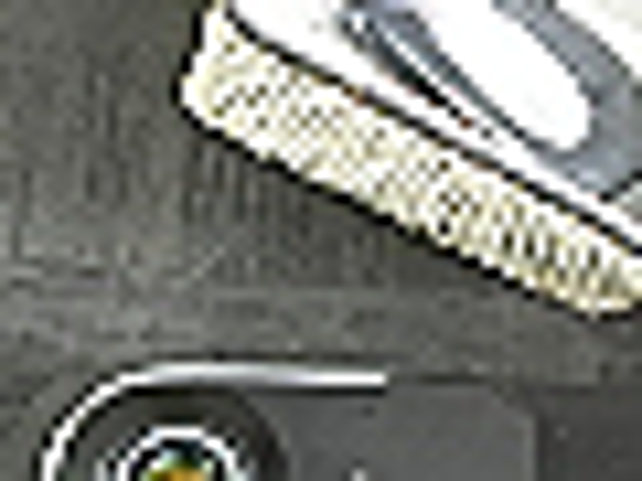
Q1. Is the separation between the basket located at (518,26) and the camera under 1000mm?
A1. yes

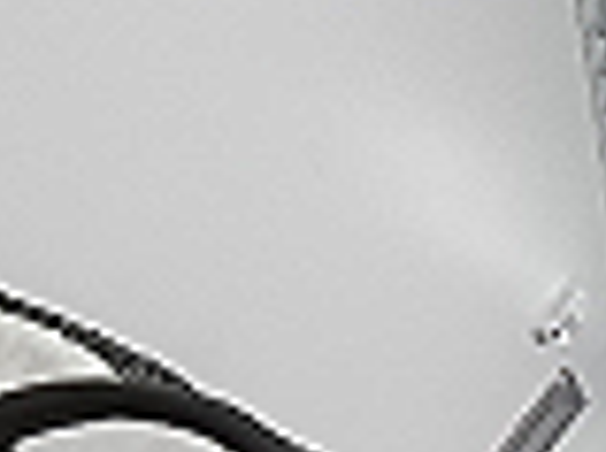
Q2. Is the separation between the white ceiling located at (134,80) and the camera under 200mm?
A2. no

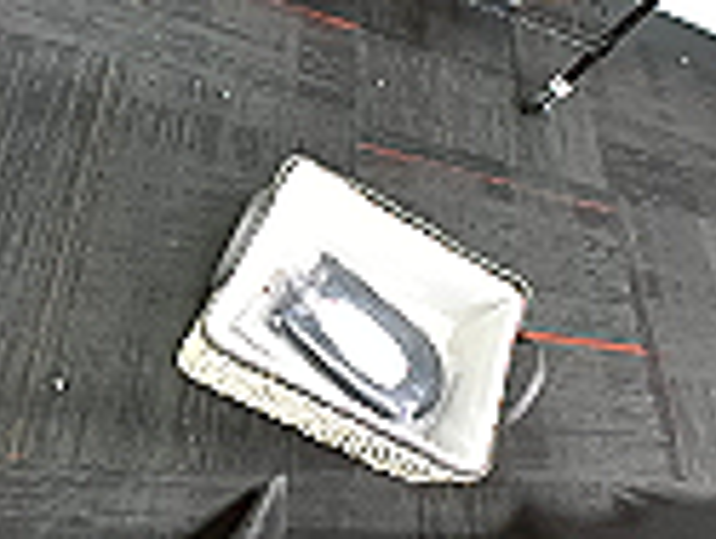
Q3. Is the separation between the spot at pixel (375,409) and the camera under 900mm?
A3. yes

